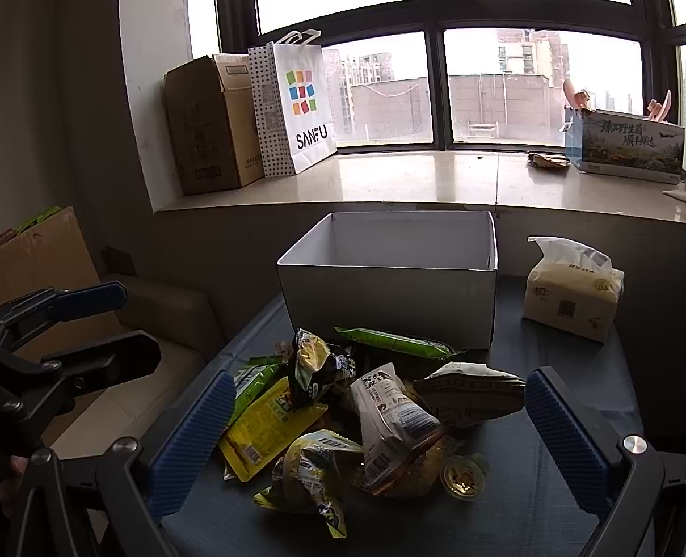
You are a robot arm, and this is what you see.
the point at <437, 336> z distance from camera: 43.9 cm
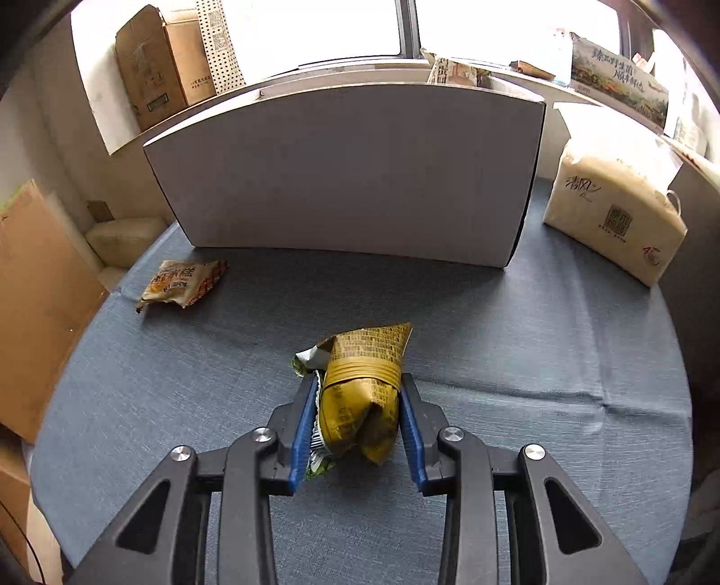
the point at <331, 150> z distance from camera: 14.0 cm
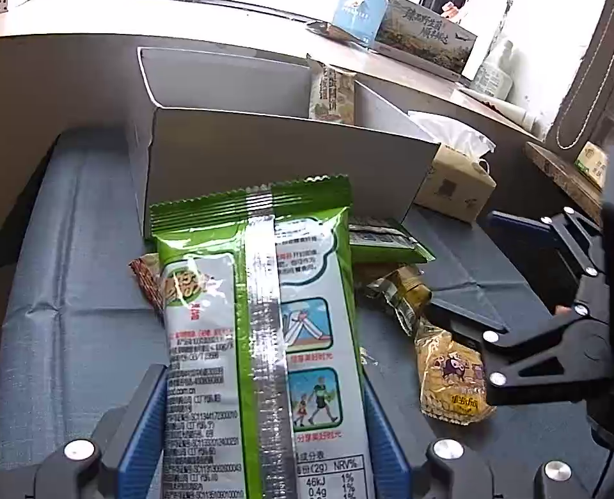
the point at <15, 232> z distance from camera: 47.2 cm
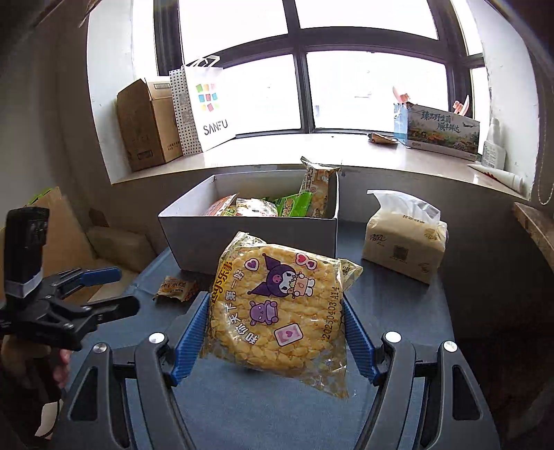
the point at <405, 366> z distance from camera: 5.1 cm
